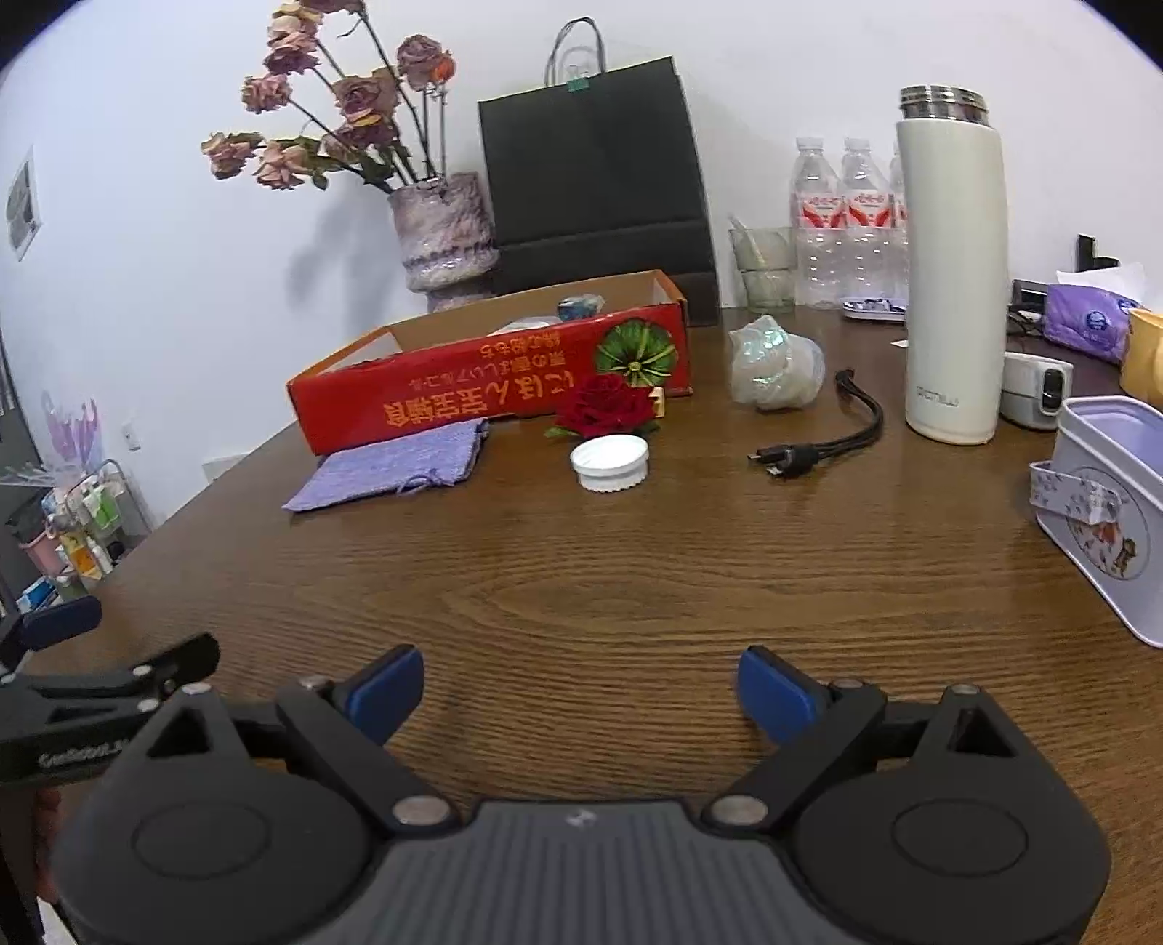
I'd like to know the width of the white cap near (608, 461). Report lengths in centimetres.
4.1 centimetres
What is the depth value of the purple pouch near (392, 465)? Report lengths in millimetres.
366 millimetres
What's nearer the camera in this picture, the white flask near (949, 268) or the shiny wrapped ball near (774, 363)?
The white flask
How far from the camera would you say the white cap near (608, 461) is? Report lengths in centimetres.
28.3 centimetres
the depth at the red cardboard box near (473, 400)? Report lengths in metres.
0.401 metres
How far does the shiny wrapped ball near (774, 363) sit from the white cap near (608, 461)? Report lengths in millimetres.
132 millimetres
